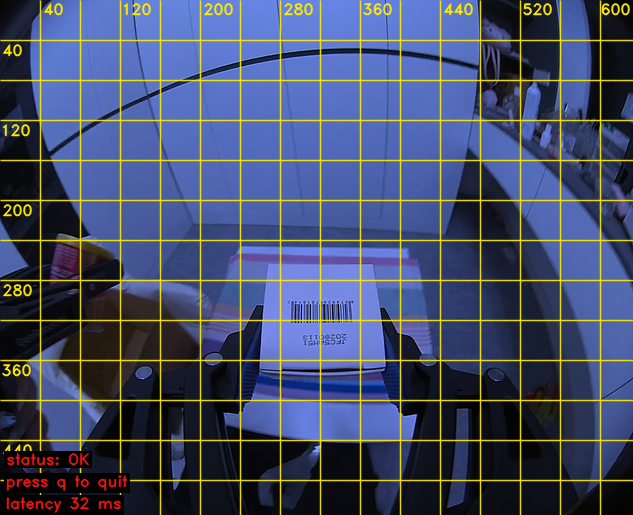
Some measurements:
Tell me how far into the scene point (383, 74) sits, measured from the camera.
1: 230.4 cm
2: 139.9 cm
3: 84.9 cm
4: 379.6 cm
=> 3
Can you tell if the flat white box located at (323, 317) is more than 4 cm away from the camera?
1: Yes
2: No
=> 1
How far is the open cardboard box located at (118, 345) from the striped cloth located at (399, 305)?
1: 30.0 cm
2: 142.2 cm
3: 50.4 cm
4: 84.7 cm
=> 4
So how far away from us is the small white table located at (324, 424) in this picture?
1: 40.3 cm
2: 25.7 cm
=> 1
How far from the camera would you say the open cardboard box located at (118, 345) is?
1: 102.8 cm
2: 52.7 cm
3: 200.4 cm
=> 2
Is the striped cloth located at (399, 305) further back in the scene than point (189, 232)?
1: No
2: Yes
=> 1
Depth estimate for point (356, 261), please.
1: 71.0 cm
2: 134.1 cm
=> 1
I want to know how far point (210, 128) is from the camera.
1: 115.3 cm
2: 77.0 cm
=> 1
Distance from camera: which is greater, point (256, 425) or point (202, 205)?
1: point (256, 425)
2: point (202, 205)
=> 2
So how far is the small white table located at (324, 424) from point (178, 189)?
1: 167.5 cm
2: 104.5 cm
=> 1
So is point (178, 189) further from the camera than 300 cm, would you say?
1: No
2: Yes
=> 1
